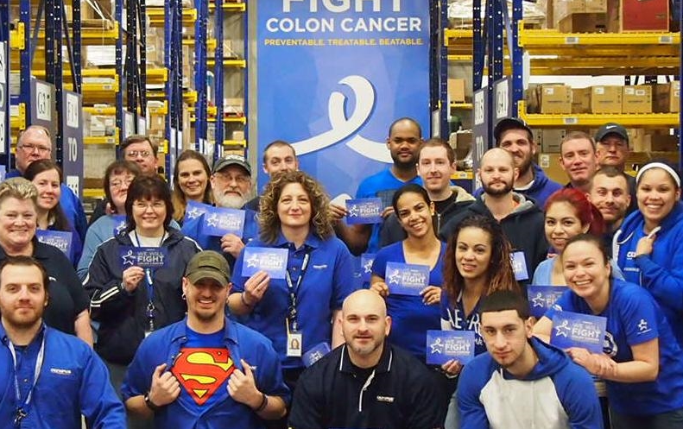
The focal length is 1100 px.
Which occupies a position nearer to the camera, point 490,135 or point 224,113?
point 490,135

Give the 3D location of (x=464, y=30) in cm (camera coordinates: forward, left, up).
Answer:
(1139, -128, 191)

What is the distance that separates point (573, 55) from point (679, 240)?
4.51 metres

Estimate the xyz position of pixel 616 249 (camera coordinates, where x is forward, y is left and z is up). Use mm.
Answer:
(4925, -1228, -158)

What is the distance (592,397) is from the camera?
419 cm

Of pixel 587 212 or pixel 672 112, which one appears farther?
pixel 672 112

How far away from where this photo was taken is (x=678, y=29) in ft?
28.1

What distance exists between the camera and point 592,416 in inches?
165

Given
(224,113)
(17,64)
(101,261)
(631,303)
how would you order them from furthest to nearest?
1. (224,113)
2. (17,64)
3. (101,261)
4. (631,303)

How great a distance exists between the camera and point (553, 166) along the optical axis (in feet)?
28.5

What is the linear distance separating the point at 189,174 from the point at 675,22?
14.8ft

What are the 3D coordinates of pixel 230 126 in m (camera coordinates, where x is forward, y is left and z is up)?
(18.43, 1.86, 1.47)

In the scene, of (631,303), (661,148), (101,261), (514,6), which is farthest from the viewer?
(661,148)

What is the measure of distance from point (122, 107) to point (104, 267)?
5.32 meters

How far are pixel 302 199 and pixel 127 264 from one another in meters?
0.88

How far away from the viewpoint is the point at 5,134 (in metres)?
6.72

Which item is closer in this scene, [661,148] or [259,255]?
[259,255]

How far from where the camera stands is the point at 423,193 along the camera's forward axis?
199 inches

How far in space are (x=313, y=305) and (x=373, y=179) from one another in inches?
54.2

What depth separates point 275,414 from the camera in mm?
4728

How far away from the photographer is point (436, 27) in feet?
29.2

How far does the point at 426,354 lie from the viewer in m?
4.69

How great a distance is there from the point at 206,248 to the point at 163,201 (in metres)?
0.45
